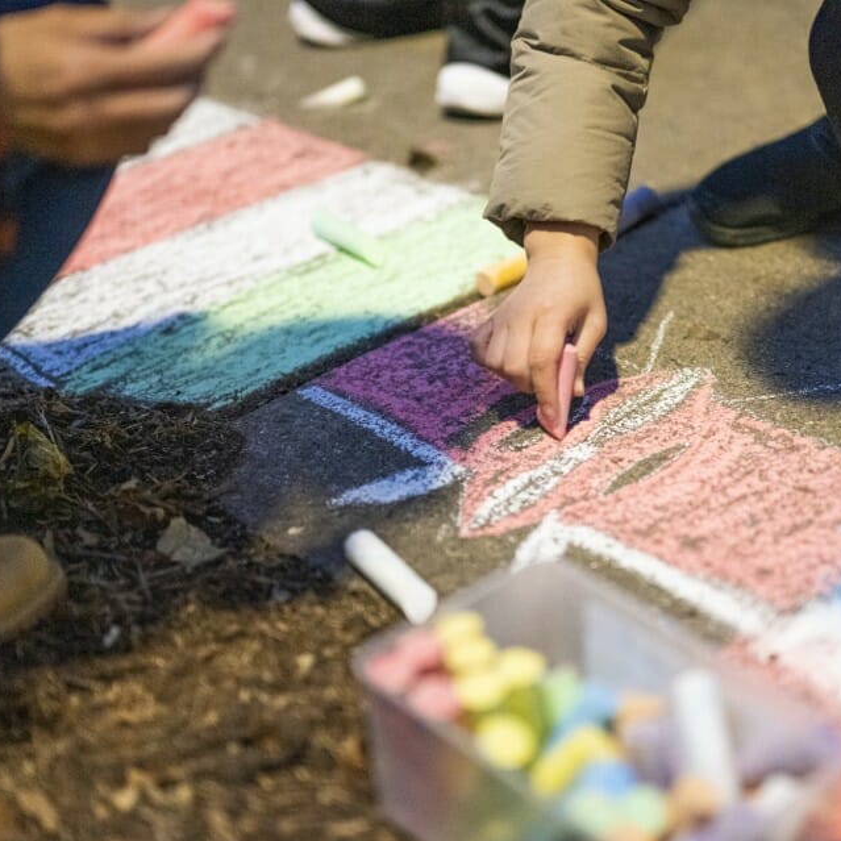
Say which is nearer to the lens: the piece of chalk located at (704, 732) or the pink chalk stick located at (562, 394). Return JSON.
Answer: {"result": "piece of chalk"}
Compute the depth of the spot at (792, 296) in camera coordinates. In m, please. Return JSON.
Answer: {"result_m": 1.57}
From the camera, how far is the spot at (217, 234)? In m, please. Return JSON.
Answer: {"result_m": 1.74}
